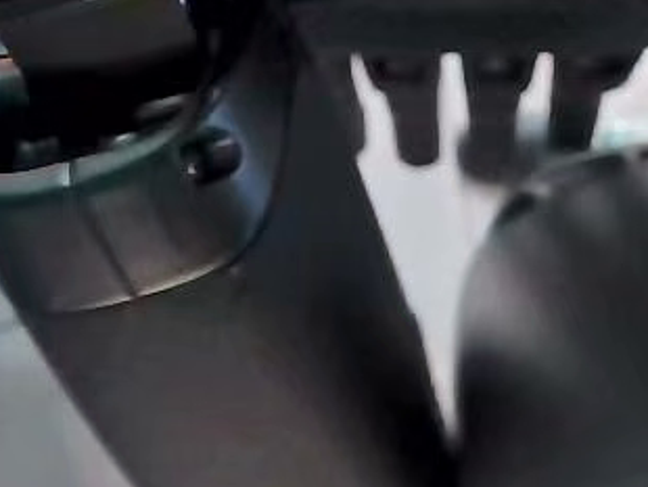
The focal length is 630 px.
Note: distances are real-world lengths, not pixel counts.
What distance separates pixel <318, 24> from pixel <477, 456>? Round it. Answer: Roughly 5 cm.
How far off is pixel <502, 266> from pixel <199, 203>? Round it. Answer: Roughly 5 cm.
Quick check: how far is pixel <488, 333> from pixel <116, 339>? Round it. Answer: Roughly 4 cm.
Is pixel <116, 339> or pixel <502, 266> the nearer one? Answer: Pixel <116, 339>.
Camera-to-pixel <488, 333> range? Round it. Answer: Roughly 8 cm.
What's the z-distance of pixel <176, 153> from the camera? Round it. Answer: Roughly 5 cm.
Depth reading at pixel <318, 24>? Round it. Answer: Roughly 6 cm.
